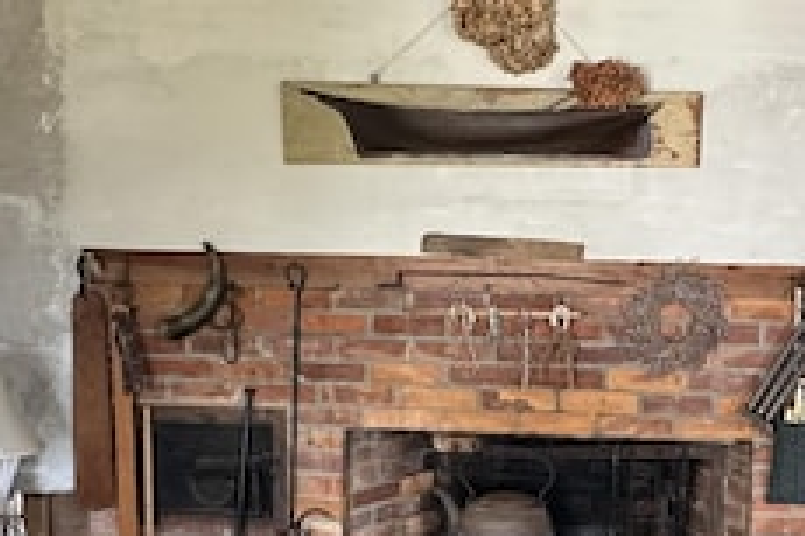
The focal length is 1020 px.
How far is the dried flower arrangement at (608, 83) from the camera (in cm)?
246.3
